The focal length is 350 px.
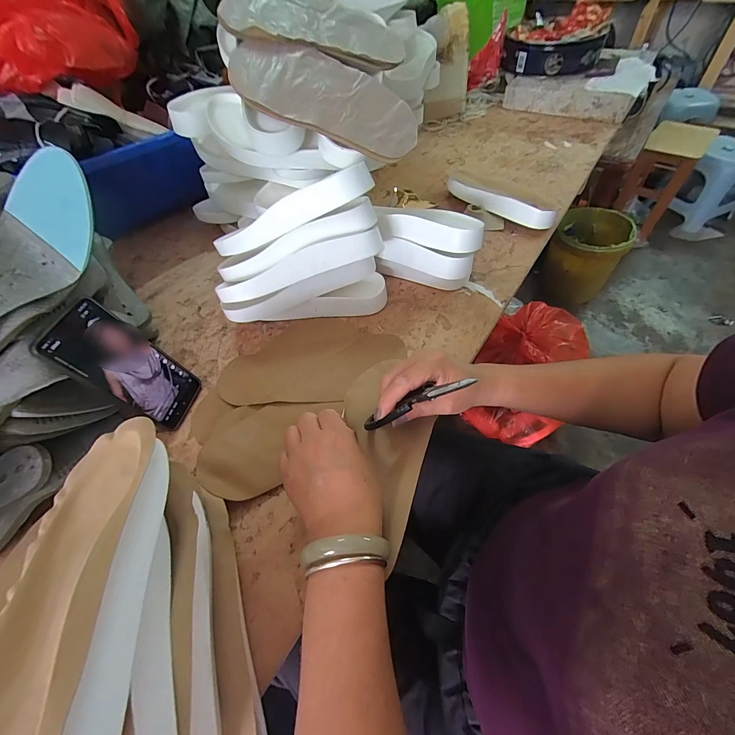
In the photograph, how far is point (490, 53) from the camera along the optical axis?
0.946 metres

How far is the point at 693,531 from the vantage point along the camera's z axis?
0.175m

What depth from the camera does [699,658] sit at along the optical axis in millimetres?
143

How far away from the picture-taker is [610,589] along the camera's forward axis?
0.183 meters

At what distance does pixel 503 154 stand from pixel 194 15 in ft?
2.320

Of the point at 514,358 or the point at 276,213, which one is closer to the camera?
the point at 276,213

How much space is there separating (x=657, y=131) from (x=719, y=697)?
200.8 centimetres

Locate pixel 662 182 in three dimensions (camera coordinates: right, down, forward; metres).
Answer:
(1.482, -0.931, 1.735)

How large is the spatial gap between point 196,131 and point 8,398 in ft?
1.387

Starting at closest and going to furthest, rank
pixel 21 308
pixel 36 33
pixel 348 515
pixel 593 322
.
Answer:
pixel 348 515
pixel 21 308
pixel 36 33
pixel 593 322

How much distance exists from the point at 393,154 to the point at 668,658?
0.508 meters

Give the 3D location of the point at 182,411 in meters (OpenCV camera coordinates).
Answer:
(-0.234, 0.056, 0.436)

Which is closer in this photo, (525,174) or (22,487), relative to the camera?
(22,487)

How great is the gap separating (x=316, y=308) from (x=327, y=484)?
30.1 cm

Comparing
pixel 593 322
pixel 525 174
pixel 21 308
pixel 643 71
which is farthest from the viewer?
pixel 593 322

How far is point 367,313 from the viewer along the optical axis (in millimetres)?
529

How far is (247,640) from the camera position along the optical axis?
30.1cm

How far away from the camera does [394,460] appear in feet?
1.175

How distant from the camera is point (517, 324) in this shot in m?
1.114

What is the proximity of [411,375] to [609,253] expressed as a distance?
132.0 centimetres

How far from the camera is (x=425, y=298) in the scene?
0.546 metres

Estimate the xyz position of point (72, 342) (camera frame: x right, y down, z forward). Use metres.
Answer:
(-0.294, -0.025, 0.344)

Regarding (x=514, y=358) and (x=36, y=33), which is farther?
(x=514, y=358)
